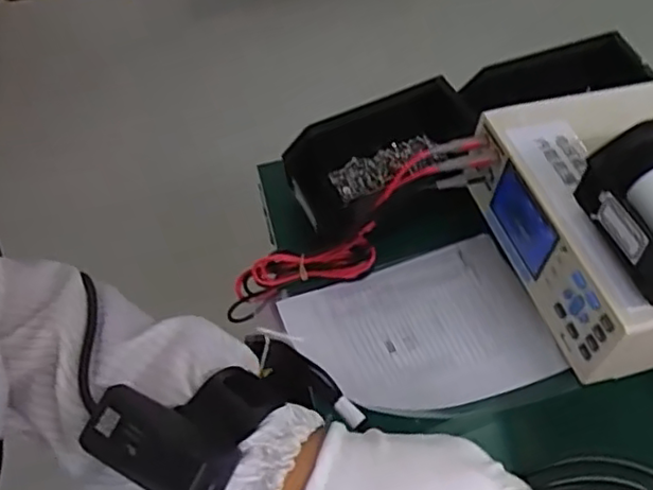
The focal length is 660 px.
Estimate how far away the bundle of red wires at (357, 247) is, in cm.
56.7
